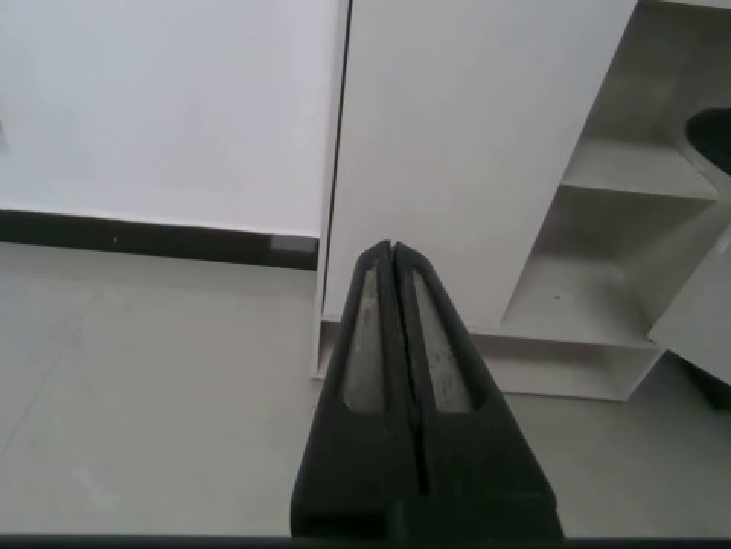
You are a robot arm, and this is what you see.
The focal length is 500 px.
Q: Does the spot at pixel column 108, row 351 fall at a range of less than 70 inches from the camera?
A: Yep
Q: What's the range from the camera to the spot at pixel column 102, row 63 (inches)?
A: Approximately 27.1 inches.
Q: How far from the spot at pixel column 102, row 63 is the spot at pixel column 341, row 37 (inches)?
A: Approximately 17.5 inches.
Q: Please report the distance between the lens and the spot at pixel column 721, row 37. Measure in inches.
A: Somewhere near 24.5 inches.
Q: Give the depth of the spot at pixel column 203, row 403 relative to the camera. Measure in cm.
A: Somewhere near 68.4 centimetres.
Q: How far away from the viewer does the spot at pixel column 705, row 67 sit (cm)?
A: 64.4 centimetres from the camera.
